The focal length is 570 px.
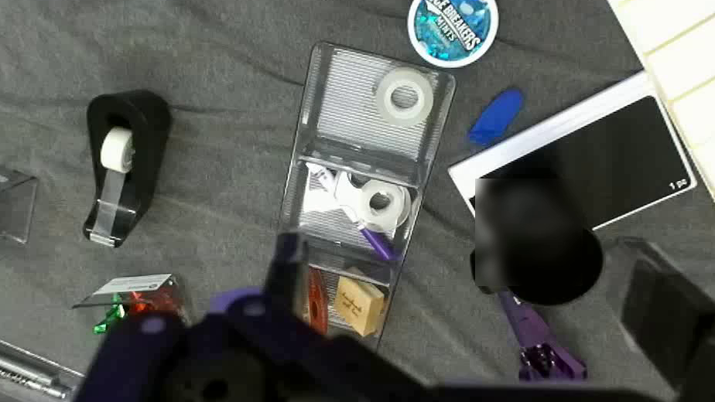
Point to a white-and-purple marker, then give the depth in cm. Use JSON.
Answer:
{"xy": [376, 243], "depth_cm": 59.7}

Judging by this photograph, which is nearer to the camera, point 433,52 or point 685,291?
point 685,291

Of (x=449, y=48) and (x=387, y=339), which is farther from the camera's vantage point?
(x=387, y=339)

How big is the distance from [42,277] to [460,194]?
1.673 feet

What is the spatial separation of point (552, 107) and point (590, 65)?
0.161ft

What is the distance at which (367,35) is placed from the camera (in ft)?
1.73

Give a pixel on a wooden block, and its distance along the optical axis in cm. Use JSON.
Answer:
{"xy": [359, 304], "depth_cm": 59.5}

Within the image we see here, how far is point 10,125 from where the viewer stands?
612 millimetres

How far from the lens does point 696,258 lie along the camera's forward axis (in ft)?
1.90

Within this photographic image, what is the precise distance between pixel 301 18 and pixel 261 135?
4.92 inches

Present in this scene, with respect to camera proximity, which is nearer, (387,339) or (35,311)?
(387,339)

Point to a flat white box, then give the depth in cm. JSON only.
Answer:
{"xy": [626, 162], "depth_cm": 54.4}

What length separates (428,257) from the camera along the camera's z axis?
61.5 cm

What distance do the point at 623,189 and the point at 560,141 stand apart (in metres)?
0.08

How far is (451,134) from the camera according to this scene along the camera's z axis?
0.56 metres

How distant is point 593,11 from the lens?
49.5 centimetres

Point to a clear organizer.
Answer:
(347, 115)

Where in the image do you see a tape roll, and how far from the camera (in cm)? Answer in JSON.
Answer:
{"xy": [383, 99], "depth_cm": 54.3}

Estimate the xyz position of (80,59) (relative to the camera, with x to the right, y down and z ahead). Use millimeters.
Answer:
(-278, -142, 571)

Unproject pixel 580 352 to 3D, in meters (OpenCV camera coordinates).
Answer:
(0.252, 0.172, 0.641)

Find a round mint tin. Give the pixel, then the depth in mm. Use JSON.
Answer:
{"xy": [452, 20], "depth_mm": 503}

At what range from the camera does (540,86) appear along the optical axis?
52.6 cm

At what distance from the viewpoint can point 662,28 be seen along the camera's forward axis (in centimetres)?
49.5
